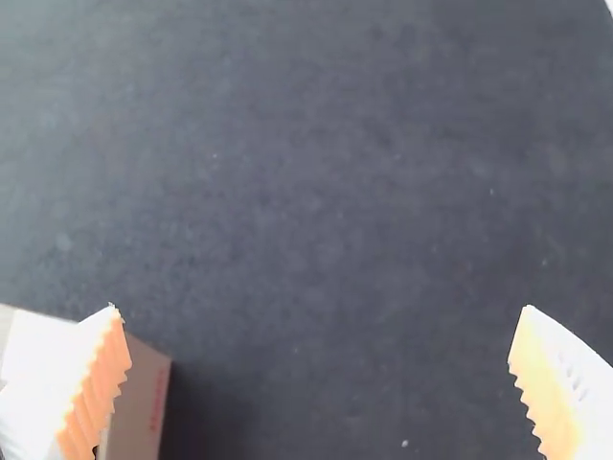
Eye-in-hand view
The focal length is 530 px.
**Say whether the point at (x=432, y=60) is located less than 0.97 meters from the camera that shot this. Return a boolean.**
True

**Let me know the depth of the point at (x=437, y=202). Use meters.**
0.387 meters.

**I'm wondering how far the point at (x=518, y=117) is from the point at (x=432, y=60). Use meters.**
0.094 meters.

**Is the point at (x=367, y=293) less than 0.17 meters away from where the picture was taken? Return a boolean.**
False

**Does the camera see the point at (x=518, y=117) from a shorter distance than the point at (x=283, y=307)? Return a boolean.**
False

